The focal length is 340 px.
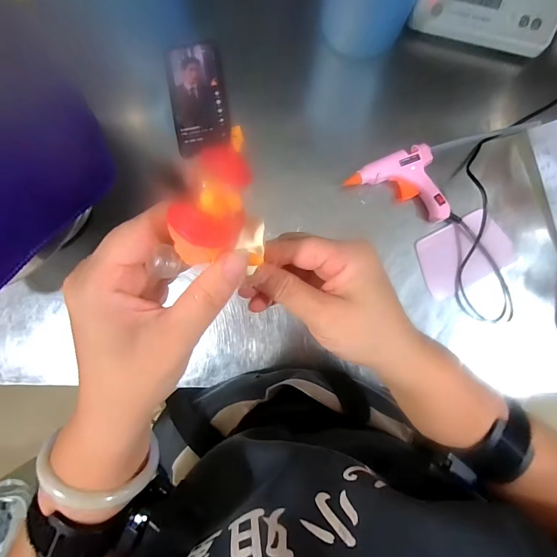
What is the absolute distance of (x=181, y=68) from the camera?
47.6 centimetres

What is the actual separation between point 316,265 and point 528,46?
0.523 metres

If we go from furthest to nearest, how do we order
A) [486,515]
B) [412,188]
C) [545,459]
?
[412,188], [545,459], [486,515]

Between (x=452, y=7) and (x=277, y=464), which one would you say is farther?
(x=452, y=7)

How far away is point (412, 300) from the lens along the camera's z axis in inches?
18.64

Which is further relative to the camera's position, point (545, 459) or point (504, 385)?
point (504, 385)

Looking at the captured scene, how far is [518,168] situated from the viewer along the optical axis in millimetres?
481

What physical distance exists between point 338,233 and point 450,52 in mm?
325

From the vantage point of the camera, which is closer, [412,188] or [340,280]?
[340,280]

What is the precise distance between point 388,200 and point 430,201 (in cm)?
5.3

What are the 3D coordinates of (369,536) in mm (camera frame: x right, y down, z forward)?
(49, 138, 184)

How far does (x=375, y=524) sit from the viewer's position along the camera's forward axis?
0.189m

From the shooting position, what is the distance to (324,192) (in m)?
0.477

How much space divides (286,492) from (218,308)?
0.131m

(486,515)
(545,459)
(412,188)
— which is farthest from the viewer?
(412,188)

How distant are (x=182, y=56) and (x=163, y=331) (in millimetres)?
463

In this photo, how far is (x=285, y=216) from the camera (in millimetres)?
467

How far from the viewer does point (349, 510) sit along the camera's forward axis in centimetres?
19.8

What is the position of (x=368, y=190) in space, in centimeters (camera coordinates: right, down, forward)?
(12.5, -12.3, 47.6)

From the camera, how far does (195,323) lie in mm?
163

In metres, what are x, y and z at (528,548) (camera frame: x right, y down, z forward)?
(0.121, 0.130, 0.166)

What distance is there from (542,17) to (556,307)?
0.390 m

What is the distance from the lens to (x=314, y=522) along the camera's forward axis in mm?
195
